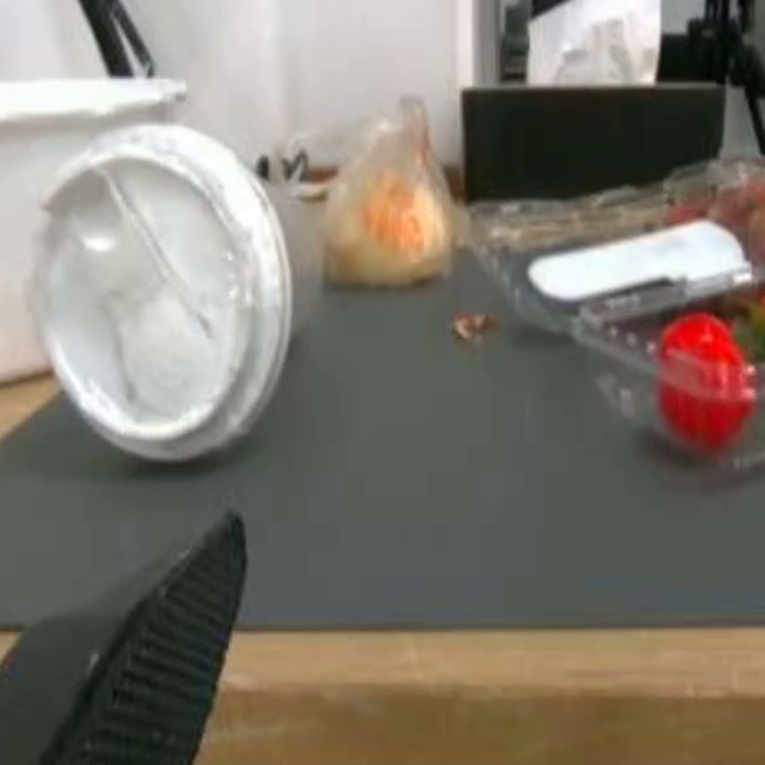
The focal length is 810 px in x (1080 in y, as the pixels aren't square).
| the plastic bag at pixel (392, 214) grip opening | 0.07 meters |
